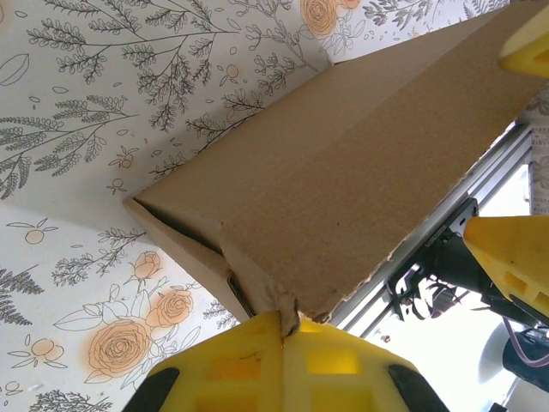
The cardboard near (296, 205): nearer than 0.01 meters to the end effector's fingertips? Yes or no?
no
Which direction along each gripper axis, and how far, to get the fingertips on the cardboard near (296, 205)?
right: 0.003 meters, up: 0.032 meters, forward: 0.013 meters
